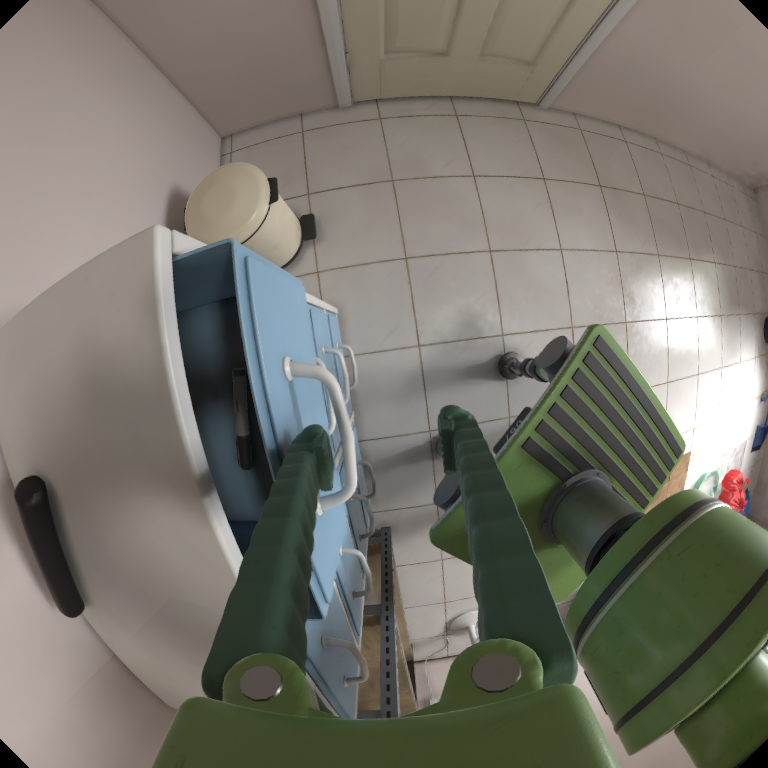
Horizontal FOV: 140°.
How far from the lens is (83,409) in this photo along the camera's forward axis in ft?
0.570

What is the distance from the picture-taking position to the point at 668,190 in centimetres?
90.6

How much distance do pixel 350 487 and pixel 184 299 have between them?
0.277 meters

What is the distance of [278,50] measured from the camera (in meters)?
0.523

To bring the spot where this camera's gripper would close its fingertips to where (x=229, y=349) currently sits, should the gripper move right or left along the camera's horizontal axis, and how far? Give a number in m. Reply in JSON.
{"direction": "left", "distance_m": 0.201}

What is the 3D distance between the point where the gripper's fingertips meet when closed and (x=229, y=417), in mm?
263

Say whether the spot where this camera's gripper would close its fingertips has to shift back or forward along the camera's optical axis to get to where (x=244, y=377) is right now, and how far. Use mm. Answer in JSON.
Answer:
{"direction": "forward", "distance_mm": 139}

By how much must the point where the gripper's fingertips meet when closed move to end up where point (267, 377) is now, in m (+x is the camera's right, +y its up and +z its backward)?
(-0.081, 0.048, 0.022)

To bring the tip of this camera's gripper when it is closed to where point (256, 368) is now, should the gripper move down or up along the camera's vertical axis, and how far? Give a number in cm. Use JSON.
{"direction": "up", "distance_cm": 5.4}

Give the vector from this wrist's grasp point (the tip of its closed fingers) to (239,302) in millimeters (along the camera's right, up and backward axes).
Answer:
(-95, 97, 44)

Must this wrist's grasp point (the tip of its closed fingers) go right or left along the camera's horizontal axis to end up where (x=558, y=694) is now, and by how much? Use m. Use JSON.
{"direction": "right", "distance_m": 0.025}

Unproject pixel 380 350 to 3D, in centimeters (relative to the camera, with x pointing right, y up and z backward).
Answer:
(-1.2, 11.2, -104.4)

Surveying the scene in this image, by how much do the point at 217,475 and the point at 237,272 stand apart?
337 mm

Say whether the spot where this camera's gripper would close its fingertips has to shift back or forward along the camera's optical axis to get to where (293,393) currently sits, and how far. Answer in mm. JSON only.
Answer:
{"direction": "forward", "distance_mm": 33}

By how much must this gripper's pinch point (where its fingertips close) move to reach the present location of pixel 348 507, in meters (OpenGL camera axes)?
(-0.081, -0.236, -0.445)

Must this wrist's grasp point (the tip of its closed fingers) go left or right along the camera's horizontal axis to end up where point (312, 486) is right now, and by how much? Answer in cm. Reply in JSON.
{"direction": "left", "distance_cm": 4.0}

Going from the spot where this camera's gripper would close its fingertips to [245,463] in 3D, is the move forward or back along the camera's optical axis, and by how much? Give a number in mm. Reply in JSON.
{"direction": "forward", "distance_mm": 151}

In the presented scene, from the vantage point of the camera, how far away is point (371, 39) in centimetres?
54.4

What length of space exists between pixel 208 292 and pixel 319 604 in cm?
33.7

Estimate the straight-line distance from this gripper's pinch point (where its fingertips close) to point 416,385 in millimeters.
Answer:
842
